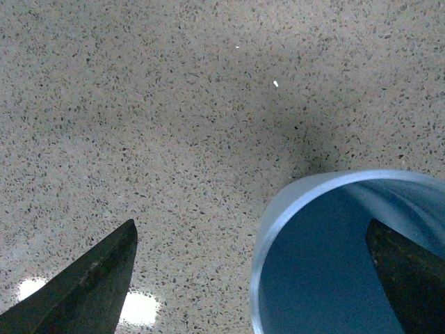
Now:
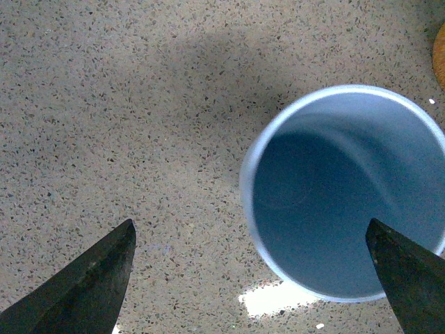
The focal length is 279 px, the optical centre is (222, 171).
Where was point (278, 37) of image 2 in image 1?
out of view
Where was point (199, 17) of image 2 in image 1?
out of view
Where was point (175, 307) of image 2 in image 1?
out of view
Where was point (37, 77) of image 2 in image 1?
out of view
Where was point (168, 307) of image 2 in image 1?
out of view
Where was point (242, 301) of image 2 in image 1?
out of view
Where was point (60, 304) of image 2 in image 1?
on the gripper
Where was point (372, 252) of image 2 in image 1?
on the gripper
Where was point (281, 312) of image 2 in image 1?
out of view
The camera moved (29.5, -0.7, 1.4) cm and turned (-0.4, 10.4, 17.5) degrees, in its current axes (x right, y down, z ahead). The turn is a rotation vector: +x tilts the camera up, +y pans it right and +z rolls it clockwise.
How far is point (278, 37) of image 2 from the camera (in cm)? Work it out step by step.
Match in image 1: out of view, so can't triangulate
Depth ≈ 20.1 cm
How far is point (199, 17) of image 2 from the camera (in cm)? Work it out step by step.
Match in image 1: out of view, so can't triangulate
Depth ≈ 19.7 cm
